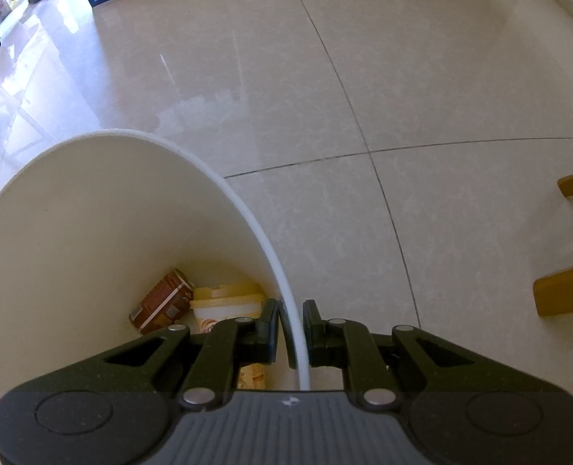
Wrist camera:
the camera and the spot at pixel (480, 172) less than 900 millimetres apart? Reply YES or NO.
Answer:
YES
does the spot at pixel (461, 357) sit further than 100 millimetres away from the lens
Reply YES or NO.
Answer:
NO
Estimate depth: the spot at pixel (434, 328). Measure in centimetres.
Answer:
around 31.8 centimetres
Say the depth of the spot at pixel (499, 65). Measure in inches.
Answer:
around 17.4 inches
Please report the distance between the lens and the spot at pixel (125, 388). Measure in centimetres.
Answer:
around 5.3 centimetres
